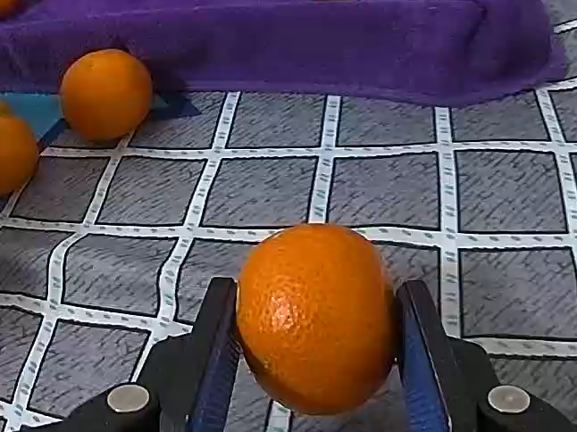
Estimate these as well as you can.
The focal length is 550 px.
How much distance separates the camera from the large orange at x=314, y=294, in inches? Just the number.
4.0

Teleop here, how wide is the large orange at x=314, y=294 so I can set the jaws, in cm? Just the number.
3.1

